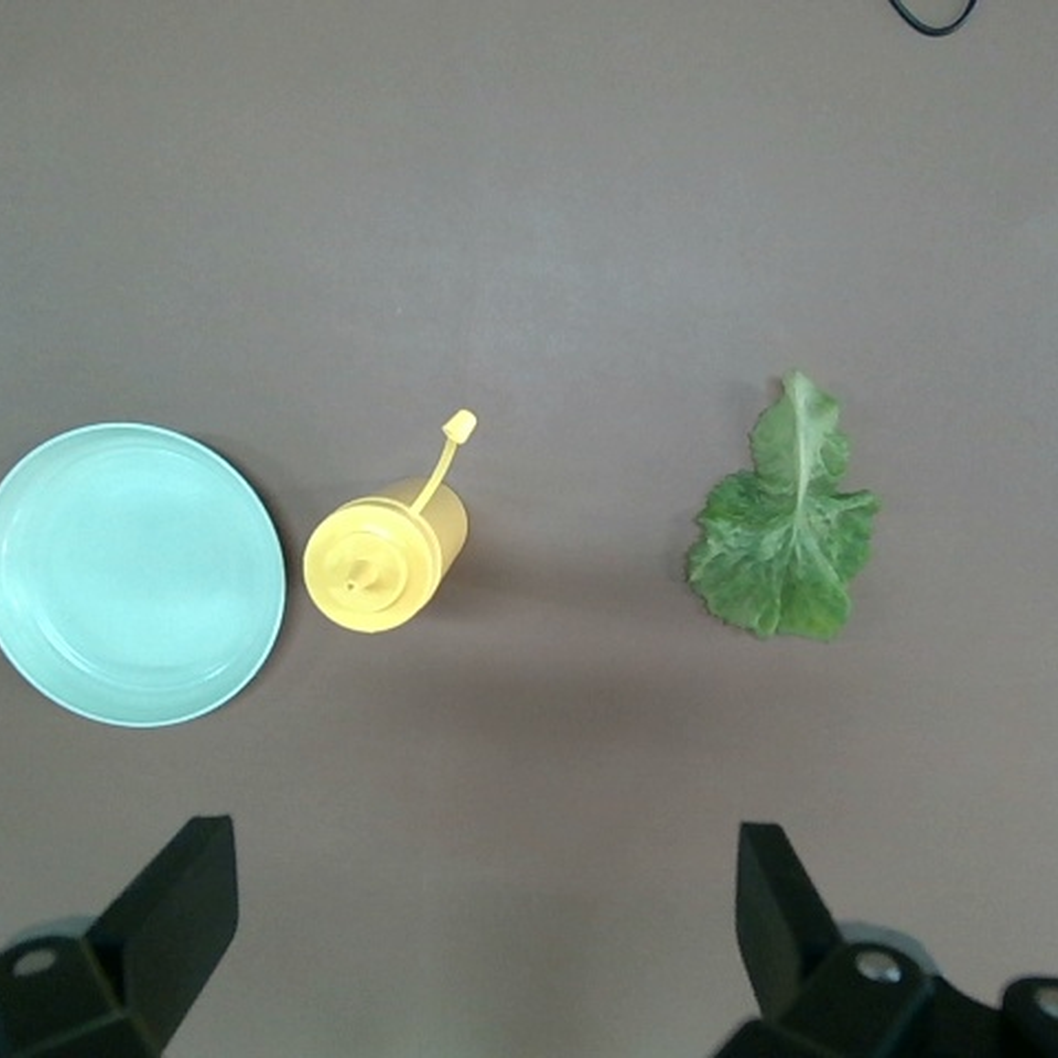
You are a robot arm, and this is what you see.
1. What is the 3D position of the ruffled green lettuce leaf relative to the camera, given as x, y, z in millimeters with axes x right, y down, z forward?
[151, -9, 546]
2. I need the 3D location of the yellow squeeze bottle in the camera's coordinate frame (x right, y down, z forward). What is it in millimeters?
[-77, 13, 395]
